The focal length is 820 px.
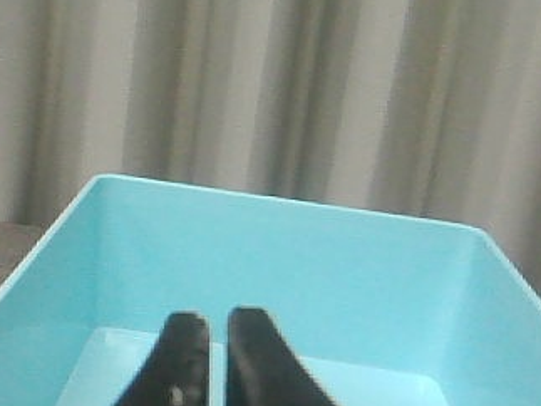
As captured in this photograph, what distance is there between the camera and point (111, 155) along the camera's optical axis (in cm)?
67.0

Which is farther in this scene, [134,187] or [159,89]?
[159,89]

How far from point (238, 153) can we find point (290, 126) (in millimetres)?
54

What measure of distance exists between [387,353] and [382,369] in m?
0.012

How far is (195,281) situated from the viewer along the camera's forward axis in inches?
20.21

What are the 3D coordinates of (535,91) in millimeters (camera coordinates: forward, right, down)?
(657, 205, -87)

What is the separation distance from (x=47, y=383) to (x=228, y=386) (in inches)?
13.21

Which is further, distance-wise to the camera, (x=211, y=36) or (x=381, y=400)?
(x=211, y=36)

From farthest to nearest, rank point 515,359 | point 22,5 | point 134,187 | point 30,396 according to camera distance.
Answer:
point 22,5
point 134,187
point 515,359
point 30,396

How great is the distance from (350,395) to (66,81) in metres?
0.360

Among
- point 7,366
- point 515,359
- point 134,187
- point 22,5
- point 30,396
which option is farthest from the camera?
point 22,5

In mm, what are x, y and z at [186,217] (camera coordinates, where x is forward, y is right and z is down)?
(502, -51, 9)

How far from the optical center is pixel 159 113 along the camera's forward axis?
68.7cm

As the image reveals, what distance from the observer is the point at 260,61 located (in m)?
0.645

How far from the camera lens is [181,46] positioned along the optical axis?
685 millimetres

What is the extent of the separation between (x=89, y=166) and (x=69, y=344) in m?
0.256

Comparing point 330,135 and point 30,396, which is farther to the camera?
point 330,135

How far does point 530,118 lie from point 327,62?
0.539ft

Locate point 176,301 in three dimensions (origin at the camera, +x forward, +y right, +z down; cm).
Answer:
(51.7, -5.9, 6.1)

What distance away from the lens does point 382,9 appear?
25.21 inches

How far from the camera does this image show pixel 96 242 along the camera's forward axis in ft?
1.624

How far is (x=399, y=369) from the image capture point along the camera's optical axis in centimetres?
53.1

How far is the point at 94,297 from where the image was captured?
1.675 feet
